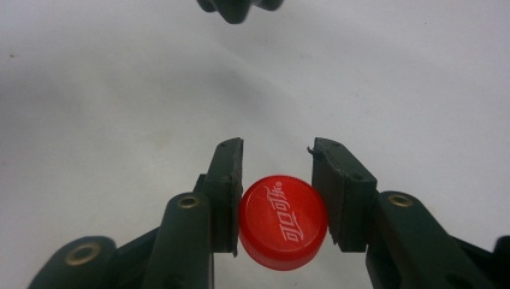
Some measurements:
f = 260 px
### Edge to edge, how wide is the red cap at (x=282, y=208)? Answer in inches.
0.9

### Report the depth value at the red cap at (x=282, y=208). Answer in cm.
7.2

